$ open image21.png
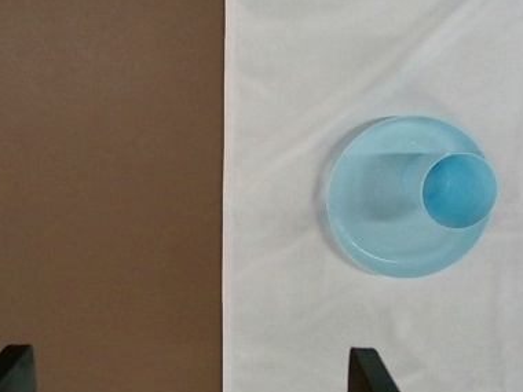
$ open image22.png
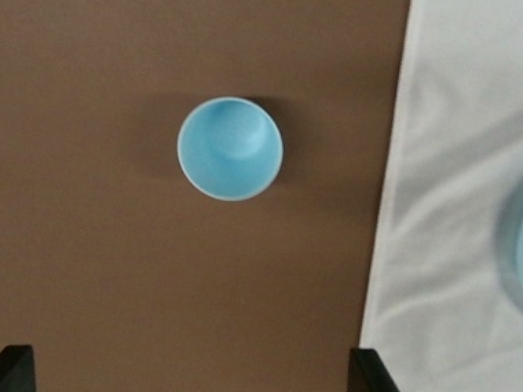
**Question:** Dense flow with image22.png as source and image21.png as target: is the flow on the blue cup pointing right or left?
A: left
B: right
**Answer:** B

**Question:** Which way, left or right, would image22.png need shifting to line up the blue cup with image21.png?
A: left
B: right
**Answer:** B

